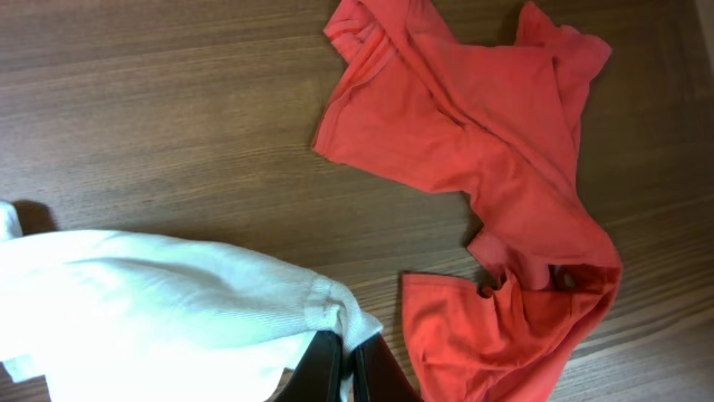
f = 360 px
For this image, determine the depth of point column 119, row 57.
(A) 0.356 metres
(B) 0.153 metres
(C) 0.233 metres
A
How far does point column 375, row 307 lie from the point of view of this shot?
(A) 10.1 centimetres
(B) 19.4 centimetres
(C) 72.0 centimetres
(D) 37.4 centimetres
D
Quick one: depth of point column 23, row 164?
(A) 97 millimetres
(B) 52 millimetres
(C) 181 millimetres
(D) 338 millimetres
D
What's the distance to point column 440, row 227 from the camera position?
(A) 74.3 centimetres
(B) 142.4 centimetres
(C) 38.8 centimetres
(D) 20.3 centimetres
C
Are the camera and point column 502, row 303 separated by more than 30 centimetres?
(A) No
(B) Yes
B
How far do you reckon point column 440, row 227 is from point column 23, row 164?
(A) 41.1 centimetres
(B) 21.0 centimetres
A
